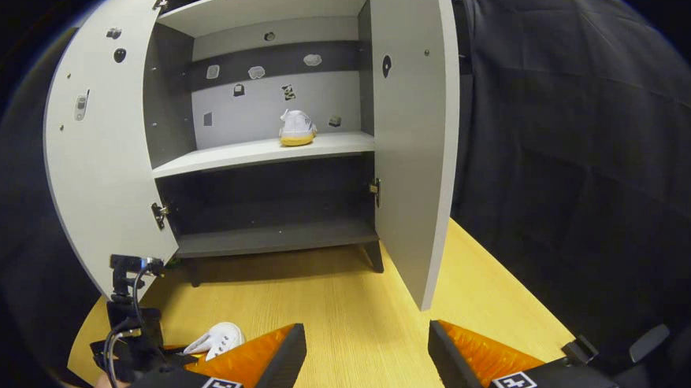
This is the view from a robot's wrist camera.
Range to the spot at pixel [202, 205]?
0.671 meters, roughly.
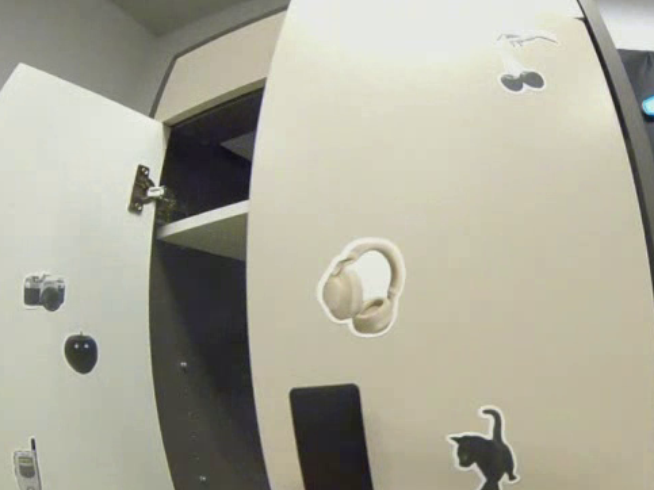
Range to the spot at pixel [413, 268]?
0.291 meters, roughly.
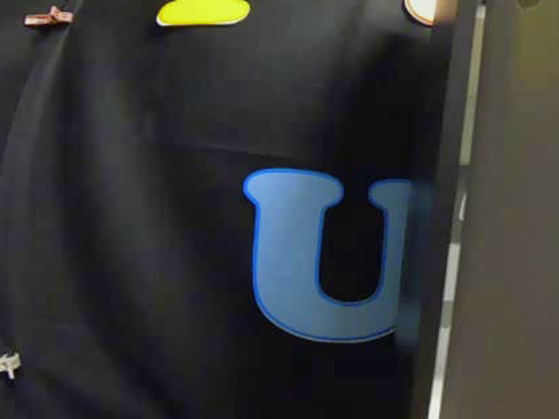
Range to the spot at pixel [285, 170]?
0.670 meters, roughly.
